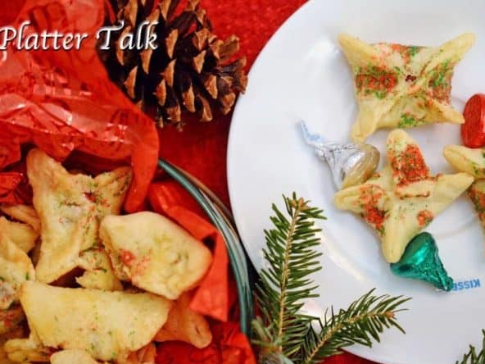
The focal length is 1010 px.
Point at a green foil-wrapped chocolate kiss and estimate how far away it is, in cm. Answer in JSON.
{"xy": [423, 262], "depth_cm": 47.9}
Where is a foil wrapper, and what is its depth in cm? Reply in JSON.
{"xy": [344, 159], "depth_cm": 48.4}
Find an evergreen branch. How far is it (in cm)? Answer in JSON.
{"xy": [290, 271], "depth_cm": 42.7}
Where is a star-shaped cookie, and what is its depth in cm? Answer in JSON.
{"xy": [401, 195], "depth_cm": 48.2}
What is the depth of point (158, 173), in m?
0.459
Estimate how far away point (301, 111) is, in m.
0.490
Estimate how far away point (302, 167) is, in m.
0.493
